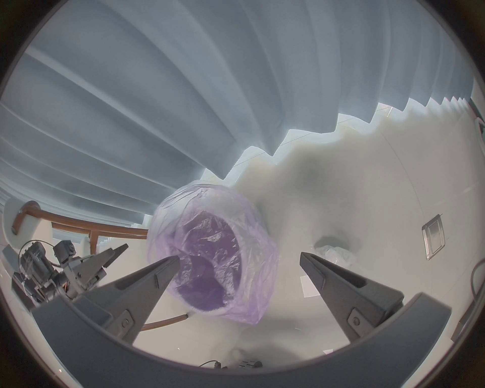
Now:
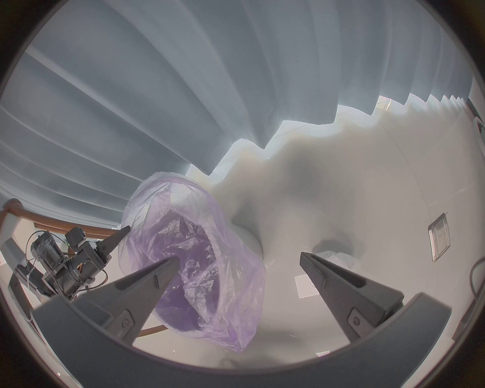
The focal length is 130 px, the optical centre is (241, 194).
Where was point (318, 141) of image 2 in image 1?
[321, 148]
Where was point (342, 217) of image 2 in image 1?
[341, 217]
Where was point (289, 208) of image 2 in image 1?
[294, 208]
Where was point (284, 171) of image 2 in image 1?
[290, 175]
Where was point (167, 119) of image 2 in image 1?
[188, 131]
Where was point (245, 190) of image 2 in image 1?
[255, 192]
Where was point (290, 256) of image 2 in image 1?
[294, 249]
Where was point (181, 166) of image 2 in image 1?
[197, 171]
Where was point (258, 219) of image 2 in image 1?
[266, 218]
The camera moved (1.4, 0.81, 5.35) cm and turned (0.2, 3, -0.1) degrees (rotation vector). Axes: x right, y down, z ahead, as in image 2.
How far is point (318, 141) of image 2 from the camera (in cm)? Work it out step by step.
Match in image 1: (321, 148)
Lens distortion: too large to triangulate
Estimated depth: about 35.4 cm
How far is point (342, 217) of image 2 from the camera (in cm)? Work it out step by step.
Match in image 1: (341, 217)
Lens distortion: too large to triangulate
Estimated depth: about 28.1 cm
